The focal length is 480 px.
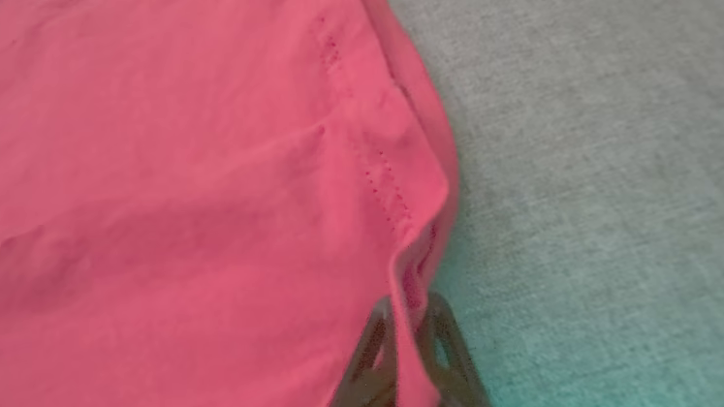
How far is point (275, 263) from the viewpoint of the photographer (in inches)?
4.40

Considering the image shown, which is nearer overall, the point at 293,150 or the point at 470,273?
the point at 470,273

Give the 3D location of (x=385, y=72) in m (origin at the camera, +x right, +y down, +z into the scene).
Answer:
(0.006, -0.034, 0.131)

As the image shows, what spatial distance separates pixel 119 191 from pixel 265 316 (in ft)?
0.204

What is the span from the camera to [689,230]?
0.096 metres

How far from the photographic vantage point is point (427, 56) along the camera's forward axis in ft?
0.475

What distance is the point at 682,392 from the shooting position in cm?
8.0

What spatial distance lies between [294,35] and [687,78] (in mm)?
110

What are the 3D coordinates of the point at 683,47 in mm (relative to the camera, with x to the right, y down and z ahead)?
(85, -41, 124)

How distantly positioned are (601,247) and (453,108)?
0.179 ft

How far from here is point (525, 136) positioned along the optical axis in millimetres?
120

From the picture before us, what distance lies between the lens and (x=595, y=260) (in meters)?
0.098

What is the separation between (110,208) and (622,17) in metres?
0.147

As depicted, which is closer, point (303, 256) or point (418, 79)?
point (303, 256)

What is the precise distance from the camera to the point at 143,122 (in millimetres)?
153

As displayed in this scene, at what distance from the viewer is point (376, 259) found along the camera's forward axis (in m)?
0.104

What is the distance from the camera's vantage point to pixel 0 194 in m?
0.150

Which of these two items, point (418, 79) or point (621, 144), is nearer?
point (621, 144)

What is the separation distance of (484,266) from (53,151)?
135 millimetres

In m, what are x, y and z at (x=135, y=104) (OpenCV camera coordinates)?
(-0.070, -0.030, 0.159)

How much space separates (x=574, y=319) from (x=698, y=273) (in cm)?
2.7
